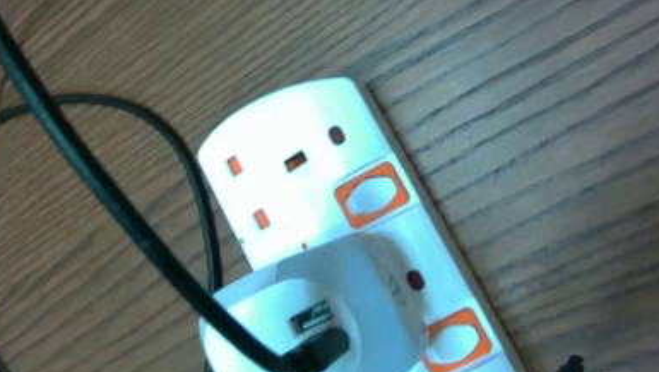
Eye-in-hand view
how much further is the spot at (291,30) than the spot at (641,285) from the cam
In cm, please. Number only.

3.8

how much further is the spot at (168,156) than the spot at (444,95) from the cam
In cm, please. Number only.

4.2

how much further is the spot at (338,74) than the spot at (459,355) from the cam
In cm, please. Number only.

3.5

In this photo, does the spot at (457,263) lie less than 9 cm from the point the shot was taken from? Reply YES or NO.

NO

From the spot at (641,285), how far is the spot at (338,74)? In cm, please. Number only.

12.4

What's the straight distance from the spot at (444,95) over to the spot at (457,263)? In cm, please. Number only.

5.9

